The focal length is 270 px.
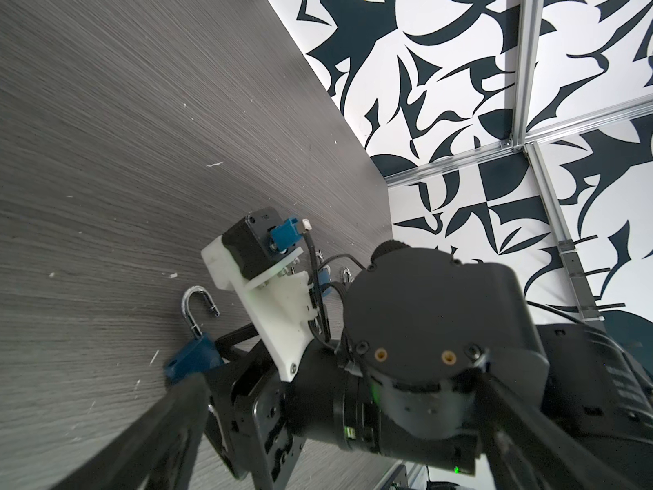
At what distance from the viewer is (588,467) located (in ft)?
0.20

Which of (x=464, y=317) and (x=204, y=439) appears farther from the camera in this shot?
(x=204, y=439)

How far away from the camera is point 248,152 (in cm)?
33.8

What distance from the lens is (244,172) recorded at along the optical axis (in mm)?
326

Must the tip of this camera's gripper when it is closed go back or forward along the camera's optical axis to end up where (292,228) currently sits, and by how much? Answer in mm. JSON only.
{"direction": "forward", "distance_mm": 62}

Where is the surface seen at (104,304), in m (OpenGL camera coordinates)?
(-0.146, -0.036, -0.188)

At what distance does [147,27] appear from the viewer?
0.808 ft

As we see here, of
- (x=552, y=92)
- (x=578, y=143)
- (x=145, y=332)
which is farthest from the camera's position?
(x=578, y=143)

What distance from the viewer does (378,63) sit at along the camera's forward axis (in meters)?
0.60

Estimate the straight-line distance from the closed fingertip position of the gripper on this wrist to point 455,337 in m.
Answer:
0.04

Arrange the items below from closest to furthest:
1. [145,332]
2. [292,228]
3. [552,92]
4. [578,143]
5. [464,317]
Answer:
[464,317] → [292,228] → [145,332] → [552,92] → [578,143]

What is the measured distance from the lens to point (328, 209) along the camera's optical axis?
1.658 ft

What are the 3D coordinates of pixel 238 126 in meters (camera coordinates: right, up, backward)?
(-0.105, 0.135, -0.330)

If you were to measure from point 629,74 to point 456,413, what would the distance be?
3.151 feet

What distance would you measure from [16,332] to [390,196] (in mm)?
968

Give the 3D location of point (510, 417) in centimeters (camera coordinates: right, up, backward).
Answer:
(5.4, -4.7, -8.0)

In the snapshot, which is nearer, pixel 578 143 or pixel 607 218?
pixel 607 218

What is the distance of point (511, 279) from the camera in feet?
0.32

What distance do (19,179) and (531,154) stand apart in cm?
102.6

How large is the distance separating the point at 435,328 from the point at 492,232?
0.85m

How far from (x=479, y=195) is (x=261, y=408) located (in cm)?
90.3

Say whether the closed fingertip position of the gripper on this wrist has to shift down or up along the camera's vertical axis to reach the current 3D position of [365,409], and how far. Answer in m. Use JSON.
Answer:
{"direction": "down", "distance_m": 0.037}

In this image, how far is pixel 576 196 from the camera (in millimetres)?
718

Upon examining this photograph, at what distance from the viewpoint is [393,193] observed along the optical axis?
3.286 ft

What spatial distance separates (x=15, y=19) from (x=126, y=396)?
23.1cm

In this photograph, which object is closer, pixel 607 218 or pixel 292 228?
pixel 292 228

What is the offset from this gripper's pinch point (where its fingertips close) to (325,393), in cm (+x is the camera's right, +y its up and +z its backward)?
(-0.3, -3.3, -6.7)
